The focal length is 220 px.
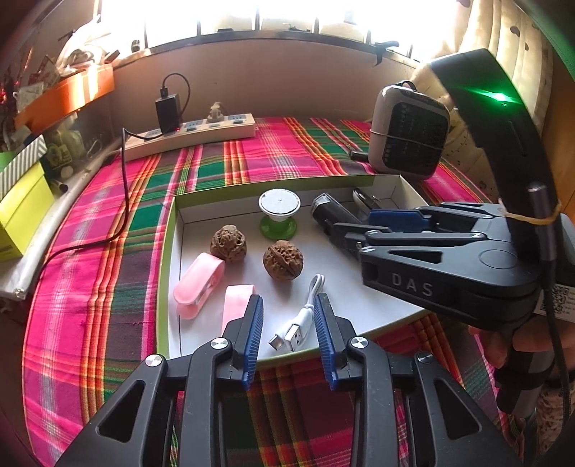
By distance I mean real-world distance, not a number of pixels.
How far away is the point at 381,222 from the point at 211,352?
158 millimetres

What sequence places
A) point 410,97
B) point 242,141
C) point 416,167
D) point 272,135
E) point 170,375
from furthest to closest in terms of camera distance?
1. point 272,135
2. point 242,141
3. point 416,167
4. point 410,97
5. point 170,375

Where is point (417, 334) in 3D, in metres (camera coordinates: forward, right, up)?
(0.140, 0.101, -0.070)

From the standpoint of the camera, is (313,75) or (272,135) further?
(313,75)

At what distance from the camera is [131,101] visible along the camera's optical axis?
0.36 meters

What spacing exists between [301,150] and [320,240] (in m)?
0.19

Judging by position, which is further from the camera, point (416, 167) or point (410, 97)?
point (416, 167)

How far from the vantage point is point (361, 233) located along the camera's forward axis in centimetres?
14.2

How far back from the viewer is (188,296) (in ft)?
0.41

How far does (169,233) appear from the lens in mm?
152

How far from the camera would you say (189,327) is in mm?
135

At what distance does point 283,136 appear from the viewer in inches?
14.11

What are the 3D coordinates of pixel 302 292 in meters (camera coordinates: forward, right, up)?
(0.161, 0.011, -0.035)

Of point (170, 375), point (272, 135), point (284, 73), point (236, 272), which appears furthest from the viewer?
point (284, 73)

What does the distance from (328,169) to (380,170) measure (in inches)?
3.03

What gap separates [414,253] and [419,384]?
0.05 meters

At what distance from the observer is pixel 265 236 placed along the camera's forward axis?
0.638 ft

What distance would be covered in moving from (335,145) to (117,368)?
1.344 ft

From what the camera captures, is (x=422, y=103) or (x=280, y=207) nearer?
(x=280, y=207)

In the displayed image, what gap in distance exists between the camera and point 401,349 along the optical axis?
0.13 metres

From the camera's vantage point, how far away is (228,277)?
16.5 centimetres

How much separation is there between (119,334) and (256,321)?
0.400 ft

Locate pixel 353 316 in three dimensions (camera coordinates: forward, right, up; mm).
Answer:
(150, 48, -52)
